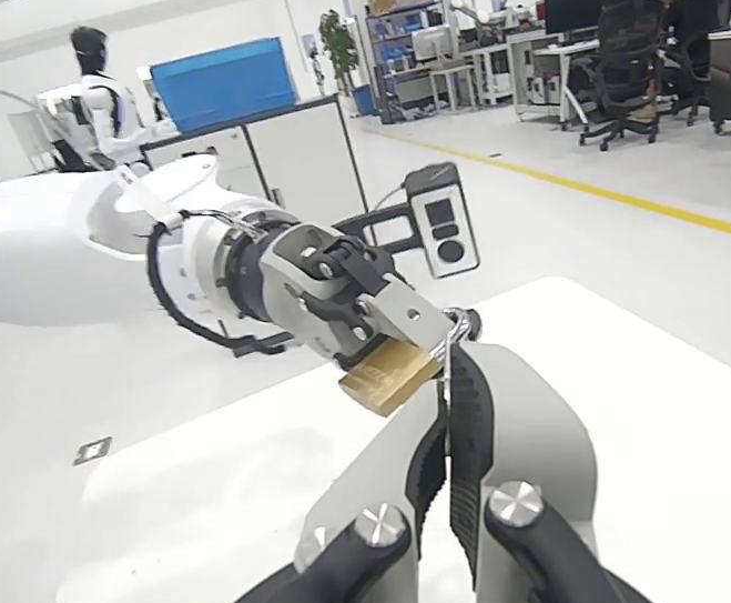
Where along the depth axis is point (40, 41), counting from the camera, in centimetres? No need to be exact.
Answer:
631 cm
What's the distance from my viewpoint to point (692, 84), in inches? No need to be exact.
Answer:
165 in
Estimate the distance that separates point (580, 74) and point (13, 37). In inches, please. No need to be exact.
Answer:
232 in
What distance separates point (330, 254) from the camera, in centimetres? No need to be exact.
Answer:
26 cm
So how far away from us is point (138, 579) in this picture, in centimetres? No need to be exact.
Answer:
42 cm
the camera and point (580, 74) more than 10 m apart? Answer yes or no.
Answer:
no
